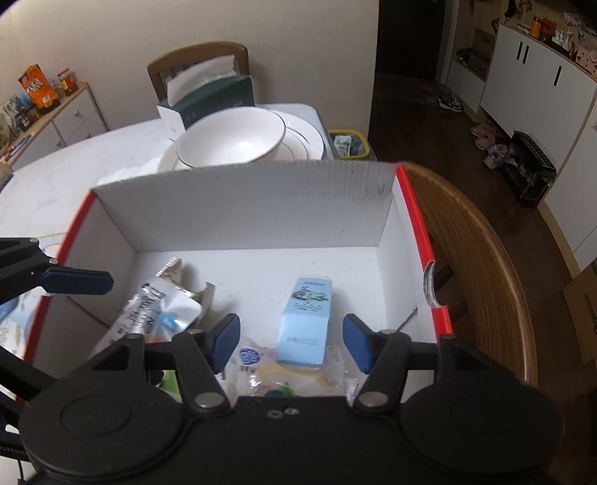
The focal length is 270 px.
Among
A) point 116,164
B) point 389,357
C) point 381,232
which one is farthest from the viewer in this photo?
point 116,164

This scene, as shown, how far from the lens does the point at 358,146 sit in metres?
1.145

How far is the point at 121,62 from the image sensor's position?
0.822 metres

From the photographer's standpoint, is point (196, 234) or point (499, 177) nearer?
point (196, 234)

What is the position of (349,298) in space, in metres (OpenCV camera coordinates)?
(0.053, 0.041, 0.254)

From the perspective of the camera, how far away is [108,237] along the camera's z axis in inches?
9.46

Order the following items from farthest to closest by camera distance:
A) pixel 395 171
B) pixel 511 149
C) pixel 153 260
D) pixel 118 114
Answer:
pixel 511 149 > pixel 118 114 > pixel 153 260 > pixel 395 171

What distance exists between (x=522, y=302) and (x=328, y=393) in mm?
207

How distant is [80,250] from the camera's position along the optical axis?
0.646ft

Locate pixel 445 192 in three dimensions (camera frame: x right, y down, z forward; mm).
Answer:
(182, -74, 289)

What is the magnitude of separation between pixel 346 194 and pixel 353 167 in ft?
0.093

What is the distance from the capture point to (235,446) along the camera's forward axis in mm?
41

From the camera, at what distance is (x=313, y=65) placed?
951mm

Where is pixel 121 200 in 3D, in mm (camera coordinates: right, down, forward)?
(-163, -52, 226)

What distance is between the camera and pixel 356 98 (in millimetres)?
1078

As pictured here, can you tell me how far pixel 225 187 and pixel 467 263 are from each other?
271 mm

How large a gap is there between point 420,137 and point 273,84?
1193mm

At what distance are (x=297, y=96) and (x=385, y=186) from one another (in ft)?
3.528

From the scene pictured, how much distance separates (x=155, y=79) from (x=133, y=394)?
127.3 cm

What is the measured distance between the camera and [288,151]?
0.315 m

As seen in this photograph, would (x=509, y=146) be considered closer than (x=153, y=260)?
No

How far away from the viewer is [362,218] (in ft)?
0.808

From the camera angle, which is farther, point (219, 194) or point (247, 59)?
point (247, 59)
